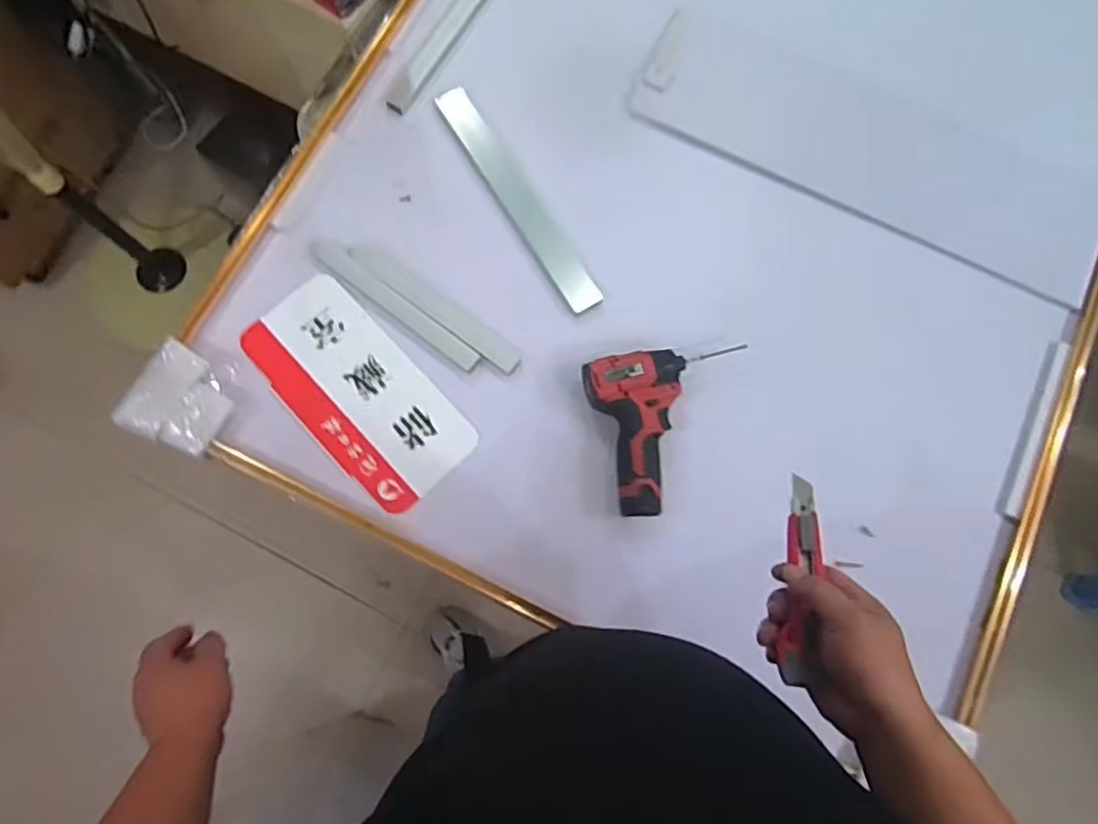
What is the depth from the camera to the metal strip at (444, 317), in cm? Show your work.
Edge pixels: (356, 246), (518, 367)
True size across the line of sight ≈ 24.8 cm
Size in pixels = √((518 − 356)² + (367 − 246)²) = 202 px
Focal length ≈ 630 px
Depth = focal length × true size / size in pixels = 630 × 24.8 / 202 = 77.3 cm
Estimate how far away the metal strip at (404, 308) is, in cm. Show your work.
Edge pixels: (315, 242), (474, 368)
True size across the line of sight ≈ 24.9 cm
Size in pixels = √((474 − 315)² + (368 − 242)²) = 203 px
Depth = focal length × true size / size in pixels = 630 × 24.9 / 203 = 77.3 cm
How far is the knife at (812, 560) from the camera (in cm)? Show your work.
Edge pixels: (811, 485), (793, 686)
True size across the line of sight ≈ 16.8 cm
Size in pixels = √((811 − 793)² + (686 − 485)²) = 202 px
Depth = focal length × true size / size in pixels = 630 × 16.8 / 202 = 52.4 cm
